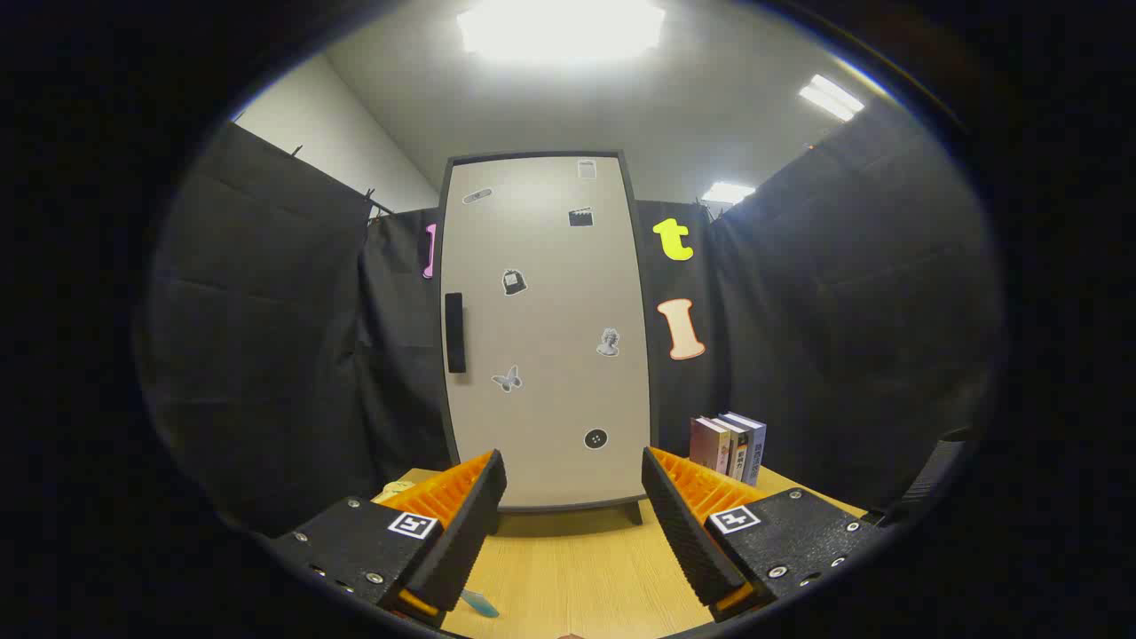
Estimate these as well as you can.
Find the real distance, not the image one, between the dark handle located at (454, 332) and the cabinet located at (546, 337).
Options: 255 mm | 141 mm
141 mm
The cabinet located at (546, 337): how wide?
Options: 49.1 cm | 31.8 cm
31.8 cm
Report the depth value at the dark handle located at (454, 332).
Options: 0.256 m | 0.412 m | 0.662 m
0.412 m
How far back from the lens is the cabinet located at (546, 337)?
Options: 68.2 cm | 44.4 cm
44.4 cm
